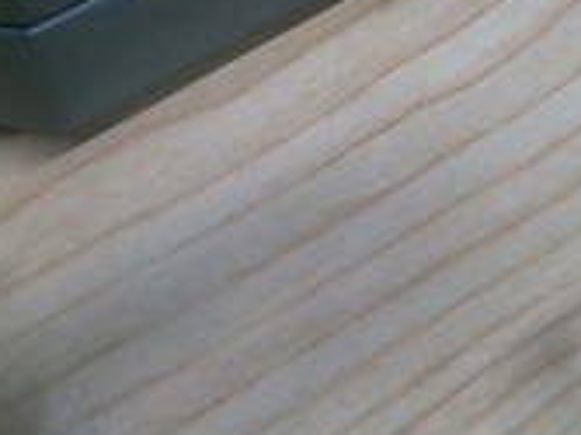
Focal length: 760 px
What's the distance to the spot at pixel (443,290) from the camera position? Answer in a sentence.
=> The spot at pixel (443,290) lies at roughly 14.4 cm from the camera.
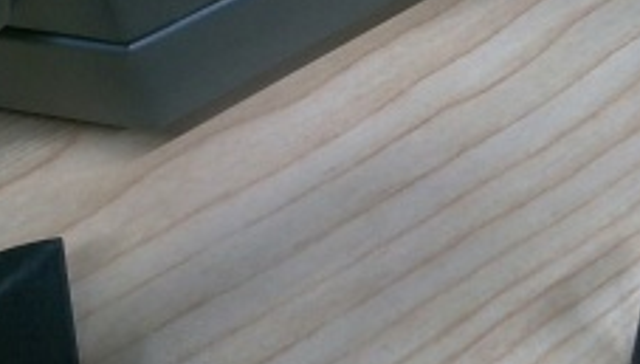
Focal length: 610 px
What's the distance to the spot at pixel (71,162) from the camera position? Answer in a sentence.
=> The spot at pixel (71,162) lies at roughly 15.0 cm from the camera.
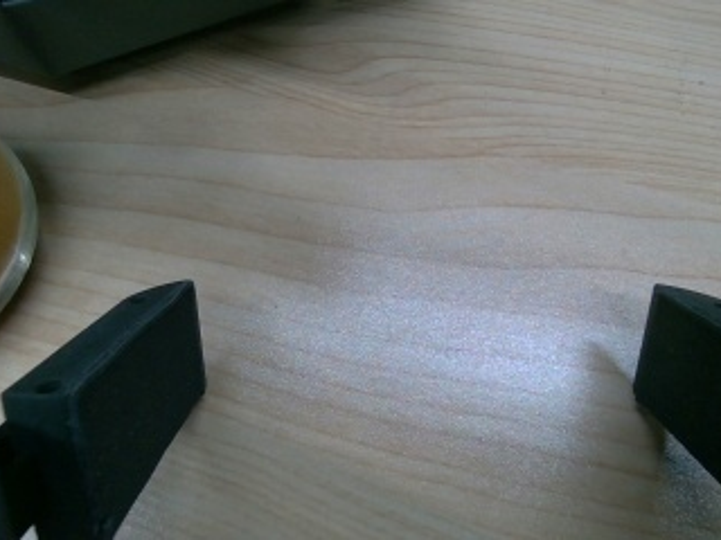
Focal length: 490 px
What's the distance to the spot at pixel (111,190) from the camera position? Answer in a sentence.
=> The spot at pixel (111,190) lies at roughly 9.4 cm from the camera.
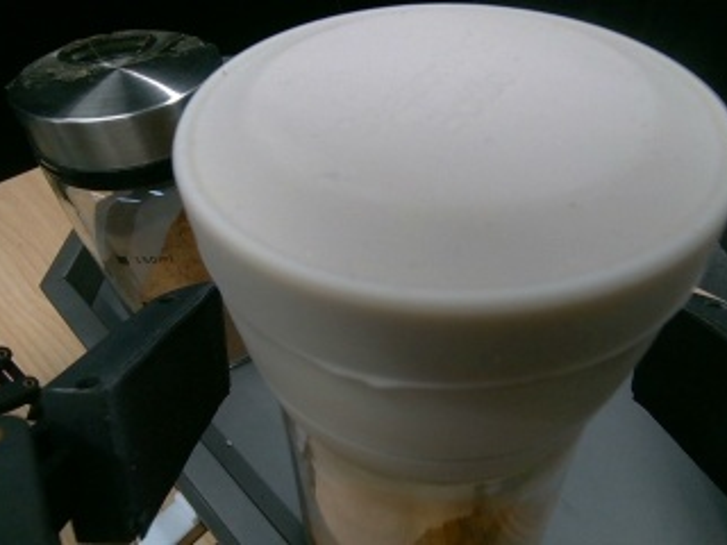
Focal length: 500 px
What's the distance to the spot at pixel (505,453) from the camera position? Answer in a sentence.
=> The spot at pixel (505,453) lies at roughly 6.2 cm from the camera.
